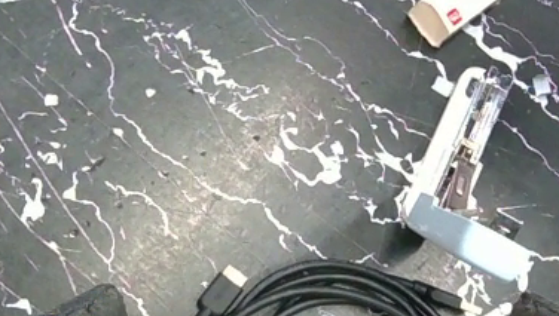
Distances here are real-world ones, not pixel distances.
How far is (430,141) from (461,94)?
34 mm

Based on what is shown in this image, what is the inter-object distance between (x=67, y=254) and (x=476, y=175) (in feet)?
0.699

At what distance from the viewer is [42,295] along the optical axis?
0.312 metres

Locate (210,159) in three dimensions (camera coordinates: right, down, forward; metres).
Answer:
(-0.036, 0.001, 0.344)

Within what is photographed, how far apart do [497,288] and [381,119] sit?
0.118m

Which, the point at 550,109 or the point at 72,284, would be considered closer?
the point at 72,284

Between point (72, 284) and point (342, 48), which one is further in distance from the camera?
point (342, 48)

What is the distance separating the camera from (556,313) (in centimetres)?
11.7

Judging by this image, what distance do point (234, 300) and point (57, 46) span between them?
0.158m

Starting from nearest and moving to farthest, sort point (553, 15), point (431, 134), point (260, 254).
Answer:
point (260, 254) → point (431, 134) → point (553, 15)

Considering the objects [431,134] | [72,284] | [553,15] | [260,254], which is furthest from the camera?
[553,15]

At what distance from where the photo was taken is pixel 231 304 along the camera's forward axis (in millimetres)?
323

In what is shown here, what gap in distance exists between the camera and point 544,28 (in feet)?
1.327

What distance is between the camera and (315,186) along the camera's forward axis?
351mm

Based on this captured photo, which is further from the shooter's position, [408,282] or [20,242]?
[408,282]

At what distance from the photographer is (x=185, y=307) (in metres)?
0.322

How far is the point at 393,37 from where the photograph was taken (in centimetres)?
38.2

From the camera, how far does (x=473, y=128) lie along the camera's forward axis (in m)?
0.372

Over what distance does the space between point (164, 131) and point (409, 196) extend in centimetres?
13.6

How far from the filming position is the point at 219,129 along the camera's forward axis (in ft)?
1.144

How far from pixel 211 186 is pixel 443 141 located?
13.1 centimetres

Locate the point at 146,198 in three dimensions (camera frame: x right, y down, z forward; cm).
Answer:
(-6.7, 2.1, 33.2)

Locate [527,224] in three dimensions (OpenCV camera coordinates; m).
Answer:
(0.147, 0.039, 0.369)
